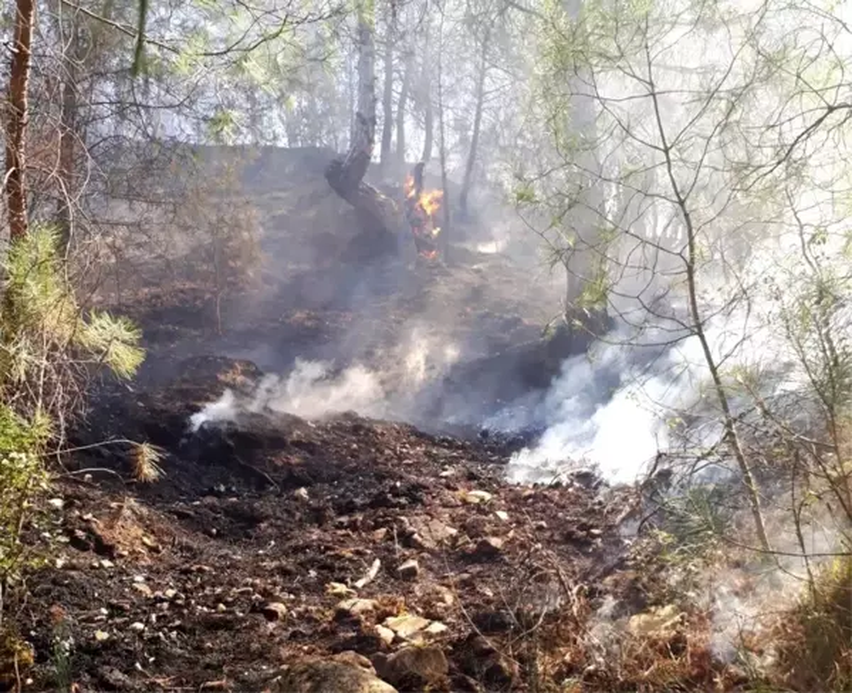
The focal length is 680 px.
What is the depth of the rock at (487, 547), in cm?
452.7
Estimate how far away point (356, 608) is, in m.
3.579
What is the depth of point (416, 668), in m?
2.896
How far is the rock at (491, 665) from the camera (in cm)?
300.0
